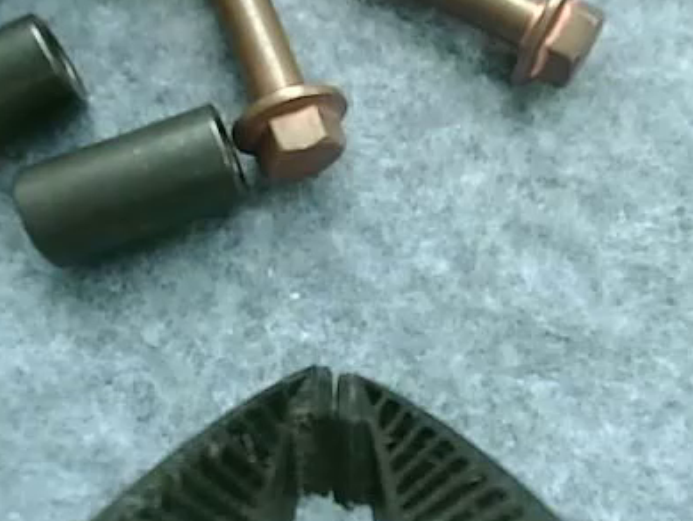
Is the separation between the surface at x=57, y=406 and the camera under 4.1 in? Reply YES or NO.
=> NO
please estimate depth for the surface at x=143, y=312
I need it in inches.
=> 5.6 in
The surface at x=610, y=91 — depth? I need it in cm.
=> 14.4 cm
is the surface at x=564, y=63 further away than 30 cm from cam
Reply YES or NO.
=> NO
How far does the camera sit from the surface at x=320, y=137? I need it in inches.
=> 5.1 in
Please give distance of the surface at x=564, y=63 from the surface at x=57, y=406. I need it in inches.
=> 4.1 in
